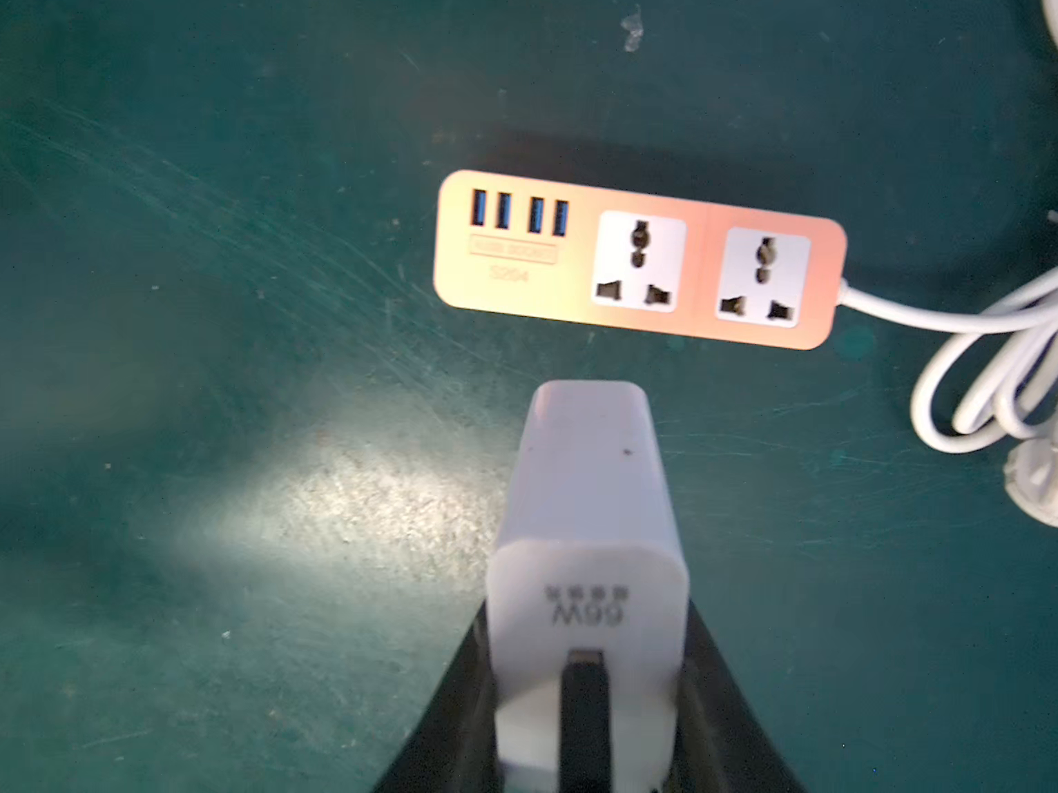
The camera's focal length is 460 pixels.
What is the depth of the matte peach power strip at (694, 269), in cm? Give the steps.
True size ≈ 16.0 cm
Endpoints: (436, 235), (839, 289)
Size in pixels = √((839 − 436)² + (289 − 235)²) = 407 px
Depth = focal length × true size / size in pixels = 460 × 16.0 / 407 = 18.1 cm
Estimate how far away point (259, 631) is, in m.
0.234
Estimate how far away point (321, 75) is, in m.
0.197
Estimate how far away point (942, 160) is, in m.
0.211
